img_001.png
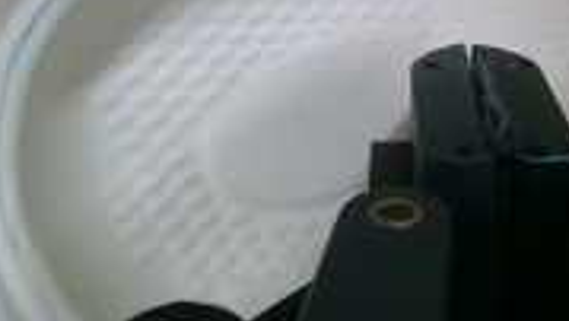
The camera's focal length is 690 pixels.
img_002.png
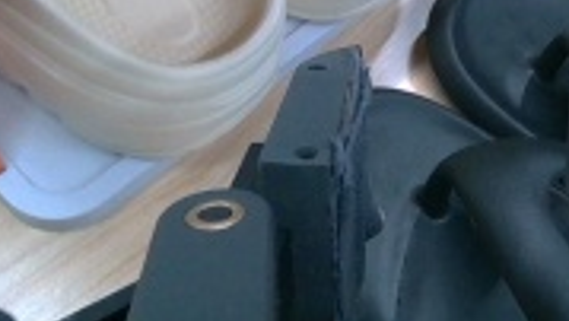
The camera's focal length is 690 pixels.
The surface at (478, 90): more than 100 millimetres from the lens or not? Yes
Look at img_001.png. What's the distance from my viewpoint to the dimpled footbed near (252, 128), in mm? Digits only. 128
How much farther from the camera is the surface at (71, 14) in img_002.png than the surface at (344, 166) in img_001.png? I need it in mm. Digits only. 92
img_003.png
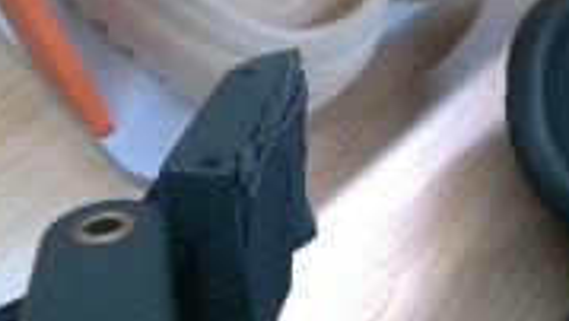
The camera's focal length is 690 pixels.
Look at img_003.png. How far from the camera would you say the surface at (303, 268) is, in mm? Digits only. 251
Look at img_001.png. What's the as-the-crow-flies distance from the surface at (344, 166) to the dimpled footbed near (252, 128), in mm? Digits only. 19
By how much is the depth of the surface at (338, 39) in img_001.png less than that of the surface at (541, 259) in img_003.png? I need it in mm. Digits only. 126
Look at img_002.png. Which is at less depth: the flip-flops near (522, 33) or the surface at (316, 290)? surface at (316, 290)
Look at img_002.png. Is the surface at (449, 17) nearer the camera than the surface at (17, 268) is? No
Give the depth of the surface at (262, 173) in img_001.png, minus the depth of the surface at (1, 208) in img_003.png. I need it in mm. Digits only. -123
